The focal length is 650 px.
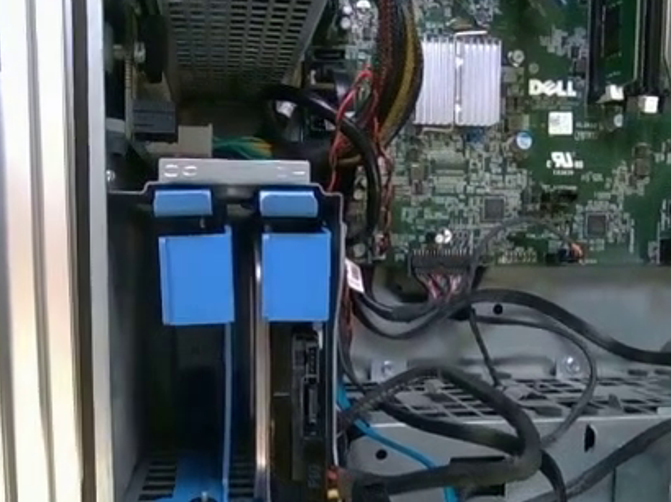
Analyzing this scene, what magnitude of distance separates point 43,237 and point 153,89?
150mm

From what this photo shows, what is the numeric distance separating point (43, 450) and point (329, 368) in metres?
0.208

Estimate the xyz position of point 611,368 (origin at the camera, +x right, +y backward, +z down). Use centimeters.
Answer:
(15.1, -36.4, 6.5)

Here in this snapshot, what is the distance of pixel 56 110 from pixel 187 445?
185 mm

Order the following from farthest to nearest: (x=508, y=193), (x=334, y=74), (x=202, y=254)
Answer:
(x=508, y=193) > (x=334, y=74) > (x=202, y=254)

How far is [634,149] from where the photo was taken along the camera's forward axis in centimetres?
36.7

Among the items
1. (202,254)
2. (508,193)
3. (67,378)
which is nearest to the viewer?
(202,254)

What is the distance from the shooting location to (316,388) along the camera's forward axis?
0.197 meters

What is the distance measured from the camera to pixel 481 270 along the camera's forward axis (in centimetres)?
35.8

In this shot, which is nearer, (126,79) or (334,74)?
(126,79)

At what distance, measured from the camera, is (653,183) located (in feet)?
1.215

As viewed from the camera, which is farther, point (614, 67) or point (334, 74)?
point (614, 67)

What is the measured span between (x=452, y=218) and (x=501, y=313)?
0.202 ft

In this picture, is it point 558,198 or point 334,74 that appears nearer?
point 334,74

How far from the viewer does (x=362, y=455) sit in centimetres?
25.5

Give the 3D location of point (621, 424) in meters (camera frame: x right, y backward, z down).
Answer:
(0.119, -0.275, 0.073)

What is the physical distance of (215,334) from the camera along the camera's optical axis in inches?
13.12

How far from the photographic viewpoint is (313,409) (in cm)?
19.7

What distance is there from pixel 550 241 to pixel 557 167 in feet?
0.127

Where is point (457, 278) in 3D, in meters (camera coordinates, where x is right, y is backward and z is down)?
(0.063, -0.343, 0.015)

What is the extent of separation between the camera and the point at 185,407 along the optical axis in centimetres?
32.7

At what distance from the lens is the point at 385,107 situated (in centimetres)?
27.7

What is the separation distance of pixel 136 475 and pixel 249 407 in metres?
0.068
